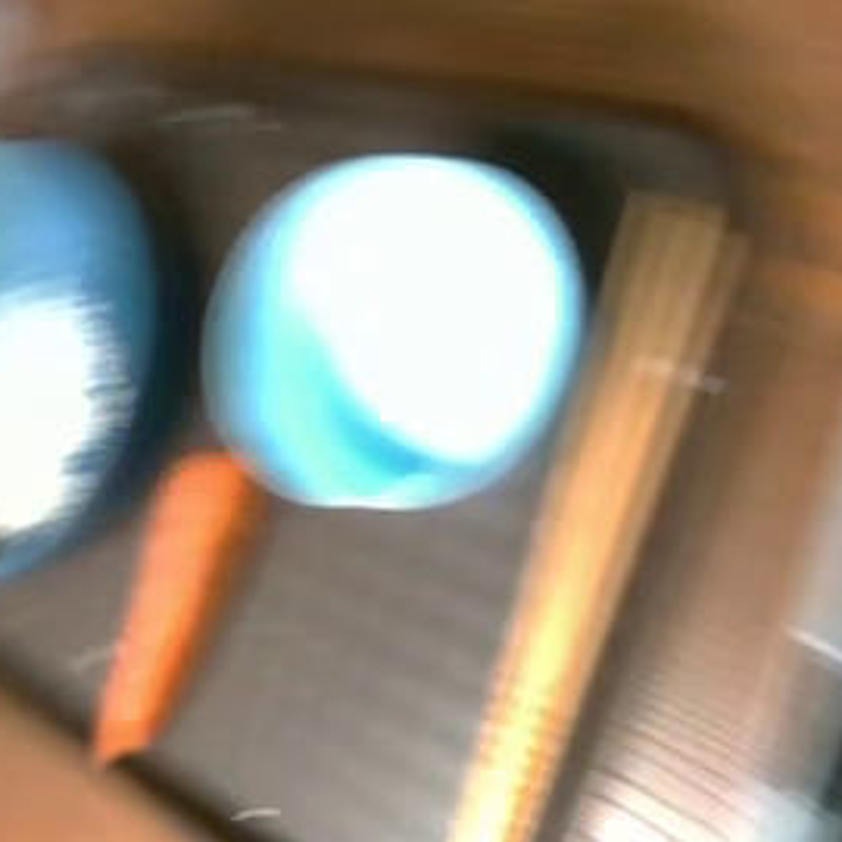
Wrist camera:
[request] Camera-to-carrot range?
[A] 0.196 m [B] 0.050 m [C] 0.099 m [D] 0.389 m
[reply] [D]
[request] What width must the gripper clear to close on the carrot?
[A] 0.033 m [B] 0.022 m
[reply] [A]
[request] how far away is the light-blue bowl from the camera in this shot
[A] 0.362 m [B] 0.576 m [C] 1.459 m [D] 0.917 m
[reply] [A]
